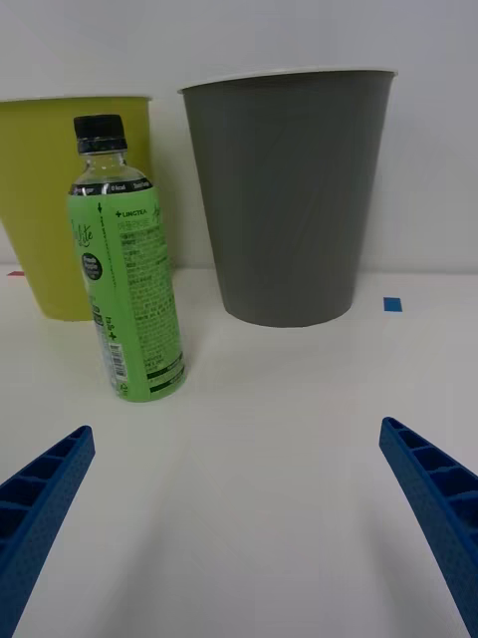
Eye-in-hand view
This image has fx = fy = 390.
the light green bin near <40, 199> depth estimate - 15.5 in
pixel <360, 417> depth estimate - 11.2 in
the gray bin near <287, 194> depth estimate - 13.6 in
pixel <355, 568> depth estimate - 7.4 in
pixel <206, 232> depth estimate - 22.7 in
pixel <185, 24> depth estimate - 18.0 in
